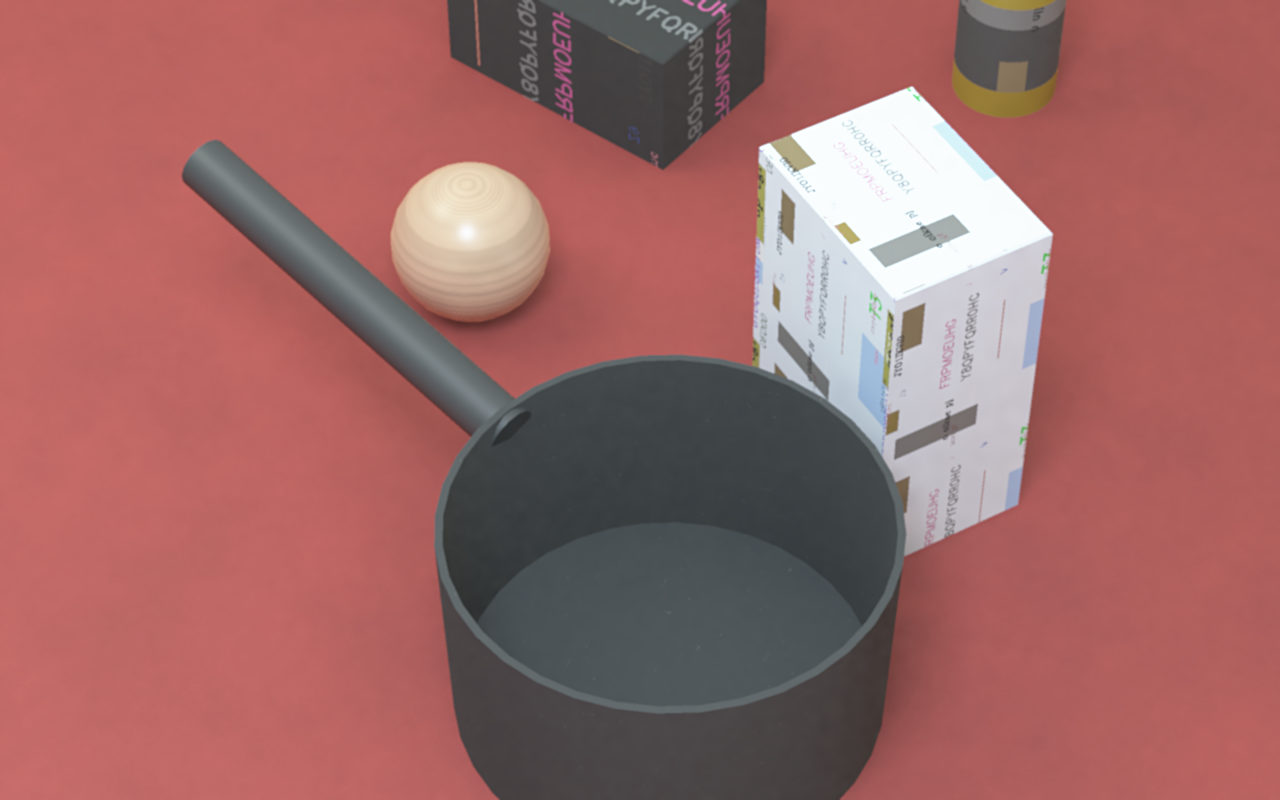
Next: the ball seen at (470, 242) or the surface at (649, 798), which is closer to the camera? The closer one is the surface at (649, 798).
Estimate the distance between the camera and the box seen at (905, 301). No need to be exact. 1.13 meters, roughly.
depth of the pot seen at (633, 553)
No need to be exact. 1.24 meters, roughly.
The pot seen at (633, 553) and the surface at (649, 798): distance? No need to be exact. Around 0.15 meters, point to point.
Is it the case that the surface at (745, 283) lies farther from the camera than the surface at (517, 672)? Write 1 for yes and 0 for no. 1
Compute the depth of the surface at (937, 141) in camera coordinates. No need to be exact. Its depth is about 1.18 meters.
